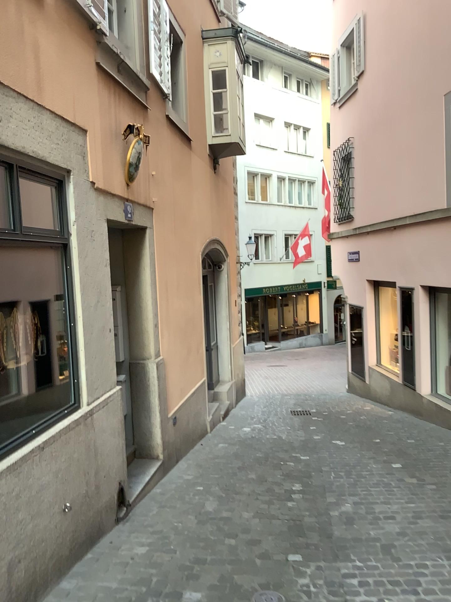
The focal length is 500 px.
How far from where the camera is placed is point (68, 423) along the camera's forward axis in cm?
320

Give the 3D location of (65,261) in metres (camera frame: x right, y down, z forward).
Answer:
(-1.13, -0.27, 3.54)

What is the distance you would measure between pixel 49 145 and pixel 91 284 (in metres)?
1.05

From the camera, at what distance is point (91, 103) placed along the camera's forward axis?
3809 mm

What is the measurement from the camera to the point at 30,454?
9.10 ft

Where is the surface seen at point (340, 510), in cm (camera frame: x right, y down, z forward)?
(95, 175, 418)

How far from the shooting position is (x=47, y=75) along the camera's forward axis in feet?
10.4

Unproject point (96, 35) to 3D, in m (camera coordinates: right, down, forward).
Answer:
(-1.01, -2.04, 3.89)

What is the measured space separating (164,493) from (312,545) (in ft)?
5.34

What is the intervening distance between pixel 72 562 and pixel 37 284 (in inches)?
72.2

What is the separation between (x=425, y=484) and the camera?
471cm

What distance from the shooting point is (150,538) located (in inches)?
147

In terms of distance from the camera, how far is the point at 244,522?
13.1 ft

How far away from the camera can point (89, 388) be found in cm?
368

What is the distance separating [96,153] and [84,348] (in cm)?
150

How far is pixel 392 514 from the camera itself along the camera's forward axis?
4059 mm

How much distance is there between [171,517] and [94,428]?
43.4 inches
